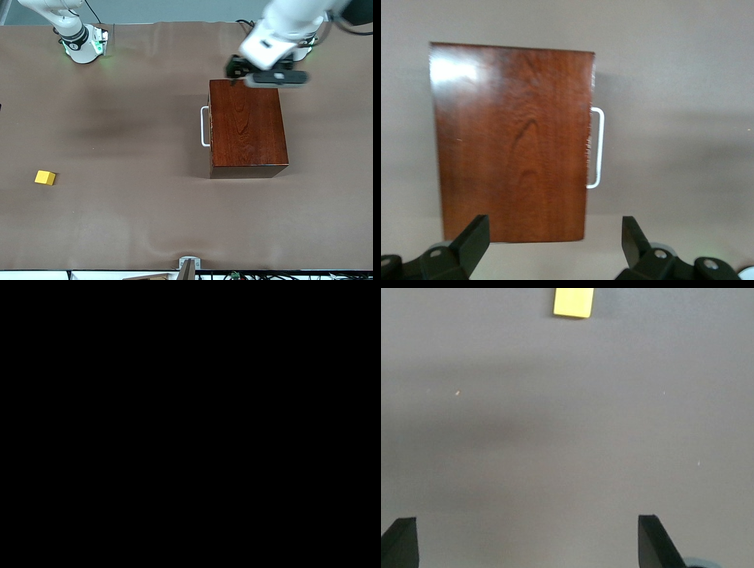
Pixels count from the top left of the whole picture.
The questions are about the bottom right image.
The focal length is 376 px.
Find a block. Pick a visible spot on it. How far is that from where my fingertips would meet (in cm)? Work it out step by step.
Where the fingertips would meet: pixel (528, 523), depth ≈ 16.4 cm
Block: pixel (574, 296), depth ≈ 51.9 cm
Forward = object depth - fingertip depth = 51.9 - 16.4 = 35.5 cm
Right of the fingertips ≈ 4.2 cm
Down from the fingertips ≈ -18.3 cm
Distance = sqrt(forward^2 + right^2 + down^2) = sqrt(35.5^2 + 4.2^2 + (-18.3)^2) = 40.2 cm
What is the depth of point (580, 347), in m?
0.553
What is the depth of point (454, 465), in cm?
59.1
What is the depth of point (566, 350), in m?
0.554
